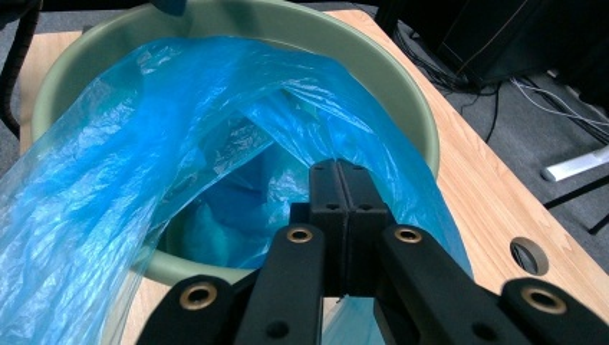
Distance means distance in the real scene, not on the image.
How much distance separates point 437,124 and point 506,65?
133.4cm

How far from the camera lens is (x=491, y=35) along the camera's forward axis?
1.318m

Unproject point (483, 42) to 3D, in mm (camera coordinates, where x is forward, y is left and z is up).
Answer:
(1343, -777, 562)

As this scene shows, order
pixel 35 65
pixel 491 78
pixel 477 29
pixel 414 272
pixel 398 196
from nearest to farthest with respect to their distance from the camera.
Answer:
1. pixel 414 272
2. pixel 398 196
3. pixel 35 65
4. pixel 477 29
5. pixel 491 78

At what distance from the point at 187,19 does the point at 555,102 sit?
82.84 inches

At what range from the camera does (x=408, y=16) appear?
1.589 m

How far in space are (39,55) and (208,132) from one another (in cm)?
44.8

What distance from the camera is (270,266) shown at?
62mm

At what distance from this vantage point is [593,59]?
165.5cm

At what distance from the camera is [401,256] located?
0.065 meters

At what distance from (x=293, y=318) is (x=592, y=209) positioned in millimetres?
1752

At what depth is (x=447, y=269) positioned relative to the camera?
61 millimetres

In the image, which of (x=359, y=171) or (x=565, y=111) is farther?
(x=565, y=111)

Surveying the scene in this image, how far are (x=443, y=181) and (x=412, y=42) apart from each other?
4.886ft

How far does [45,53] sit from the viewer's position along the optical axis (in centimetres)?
43.4

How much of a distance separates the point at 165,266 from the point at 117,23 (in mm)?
164

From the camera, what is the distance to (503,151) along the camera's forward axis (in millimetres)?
1415

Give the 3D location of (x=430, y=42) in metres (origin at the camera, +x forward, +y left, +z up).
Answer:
(1.544, -0.627, 0.645)

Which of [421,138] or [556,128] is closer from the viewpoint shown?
[421,138]

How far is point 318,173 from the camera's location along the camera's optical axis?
10.2 centimetres

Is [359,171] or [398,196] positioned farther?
[398,196]

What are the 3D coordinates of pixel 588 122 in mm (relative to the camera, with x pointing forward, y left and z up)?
(1626, -1490, 258)

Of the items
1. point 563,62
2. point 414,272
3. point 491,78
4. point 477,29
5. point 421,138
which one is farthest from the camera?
point 563,62
